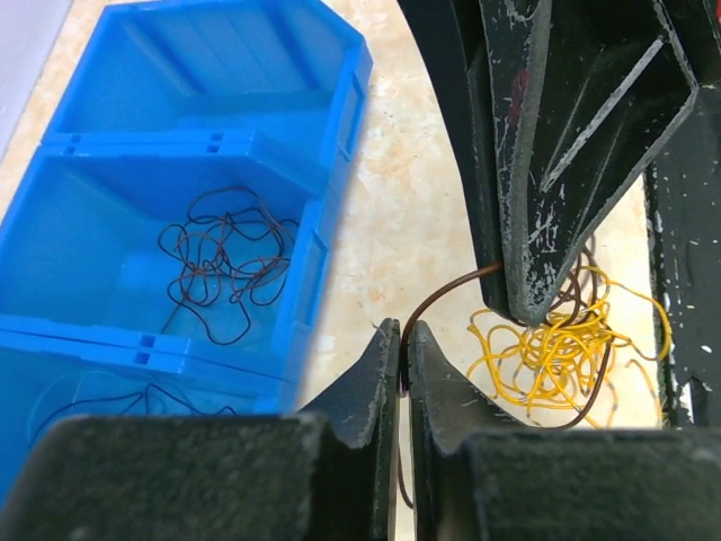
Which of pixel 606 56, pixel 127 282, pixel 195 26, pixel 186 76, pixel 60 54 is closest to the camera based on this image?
pixel 606 56

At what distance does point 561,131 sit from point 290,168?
0.272 meters

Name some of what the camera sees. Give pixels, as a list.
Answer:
- thin dark brown cable [446, 286]

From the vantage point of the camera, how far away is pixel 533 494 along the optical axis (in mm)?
34

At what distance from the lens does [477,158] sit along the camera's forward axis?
0.396 ft

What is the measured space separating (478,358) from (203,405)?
0.742ft

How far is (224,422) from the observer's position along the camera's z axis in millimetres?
37

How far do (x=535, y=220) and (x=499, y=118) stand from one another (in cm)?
2.7

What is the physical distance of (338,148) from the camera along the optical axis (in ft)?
1.331

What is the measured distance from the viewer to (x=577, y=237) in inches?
5.06

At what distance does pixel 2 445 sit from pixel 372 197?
349 millimetres

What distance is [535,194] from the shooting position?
0.385ft

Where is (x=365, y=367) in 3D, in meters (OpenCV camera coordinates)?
(0.001, 0.022, 0.109)

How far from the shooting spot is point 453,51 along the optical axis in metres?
0.117

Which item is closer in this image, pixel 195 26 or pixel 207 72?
pixel 195 26

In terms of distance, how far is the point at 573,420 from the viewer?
1.038ft

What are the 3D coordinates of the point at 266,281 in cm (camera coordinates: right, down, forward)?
(-8.0, 0.9, 43.2)

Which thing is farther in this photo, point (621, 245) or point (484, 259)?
point (621, 245)
